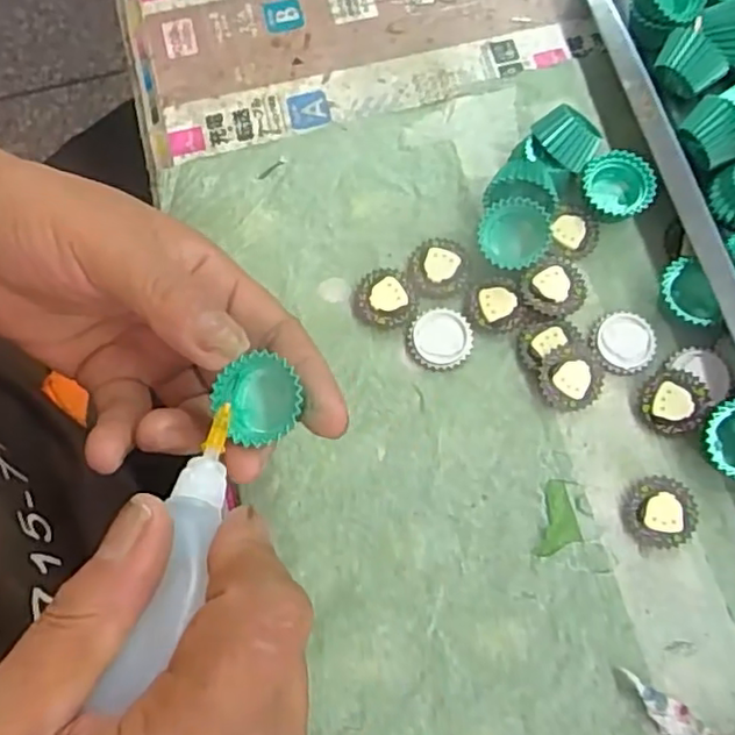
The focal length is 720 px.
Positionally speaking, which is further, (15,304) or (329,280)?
(329,280)

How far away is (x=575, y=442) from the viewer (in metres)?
0.310

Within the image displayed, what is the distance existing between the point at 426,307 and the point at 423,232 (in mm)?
40

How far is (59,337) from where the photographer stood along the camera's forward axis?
0.924 feet

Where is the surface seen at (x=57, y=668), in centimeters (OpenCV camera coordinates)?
(-7.4, 7.2, 17.1)

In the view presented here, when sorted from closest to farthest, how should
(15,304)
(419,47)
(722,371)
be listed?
1. (15,304)
2. (722,371)
3. (419,47)

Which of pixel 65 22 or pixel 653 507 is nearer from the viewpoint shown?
pixel 653 507

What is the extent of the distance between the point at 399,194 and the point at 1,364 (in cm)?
21.8

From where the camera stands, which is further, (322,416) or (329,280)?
(329,280)

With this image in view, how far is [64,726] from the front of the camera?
0.553ft

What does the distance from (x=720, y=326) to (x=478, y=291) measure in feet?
0.345

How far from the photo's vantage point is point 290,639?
16.5 centimetres

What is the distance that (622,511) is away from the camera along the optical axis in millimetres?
299

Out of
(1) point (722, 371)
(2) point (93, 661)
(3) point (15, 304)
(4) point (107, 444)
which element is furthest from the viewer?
(1) point (722, 371)

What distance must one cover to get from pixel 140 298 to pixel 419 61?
20.8 centimetres

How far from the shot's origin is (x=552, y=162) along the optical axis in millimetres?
328

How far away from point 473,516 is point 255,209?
17.4 centimetres

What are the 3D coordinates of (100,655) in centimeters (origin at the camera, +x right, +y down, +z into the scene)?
(-6.5, 7.1, 17.6)

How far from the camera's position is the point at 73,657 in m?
0.173

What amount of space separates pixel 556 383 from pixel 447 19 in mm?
204

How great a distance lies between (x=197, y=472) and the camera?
0.222m

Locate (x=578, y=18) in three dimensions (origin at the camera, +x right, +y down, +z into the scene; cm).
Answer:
(11.0, -18.2, 37.4)

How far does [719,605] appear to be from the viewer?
0.951 feet
